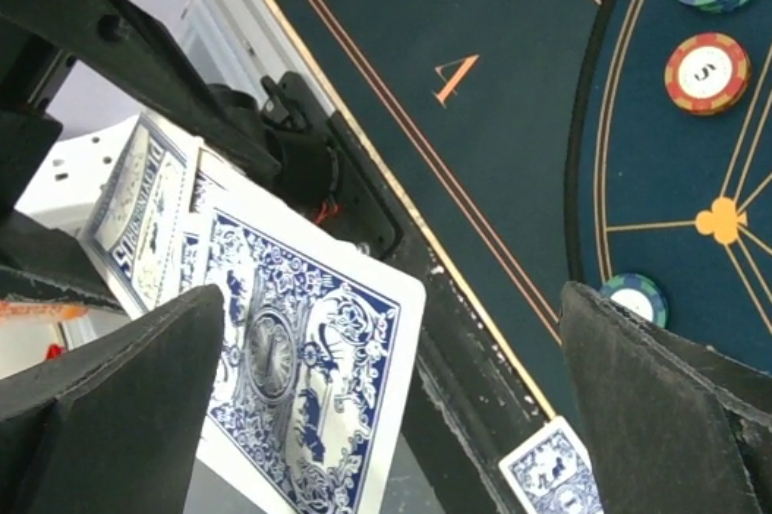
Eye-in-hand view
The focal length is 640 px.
(1) If the gripper moved sideways into the red-orange chip near (706, 68), which side of the gripper, left or right, would lead into the contact, as the camera sees it?
Solution: right
(2) To spot the white-and-blue playing-card box near (547, 467) near the end of an edge-to-edge sweep of the photo, should the sweep begin at the left or right edge?
Solution: left
(3) Suppose the white-and-blue playing-card box near (547, 467) gets flicked horizontally so it leaves the picture as soon as possible. Does it go left or right?
Solution: right
(4) If the gripper closed right now aiming at the red-orange chip near (706, 68), on which side of the red-orange chip near (706, 68), from the camera's view, would the gripper close, left or right?
Solution: left
